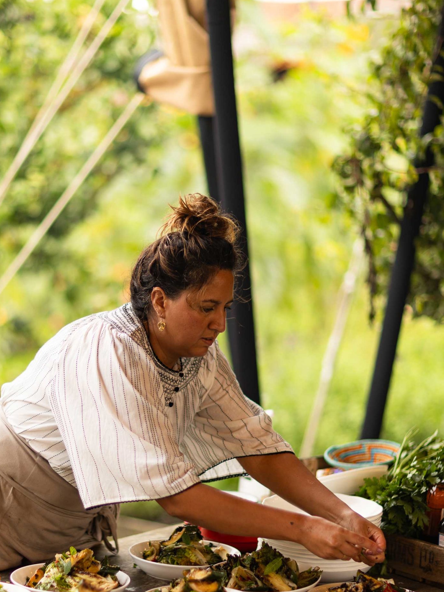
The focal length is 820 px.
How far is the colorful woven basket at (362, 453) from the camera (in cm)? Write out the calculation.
Edge pixels: (323, 457), (400, 447)
Real span ≈ 24.5 cm
Span in the image = √((400 - 323)² + (457 - 447)²) = 78 px
Depth = focal length × real span / span in the image = 820 × 24.5 / 78 = 257.6 cm
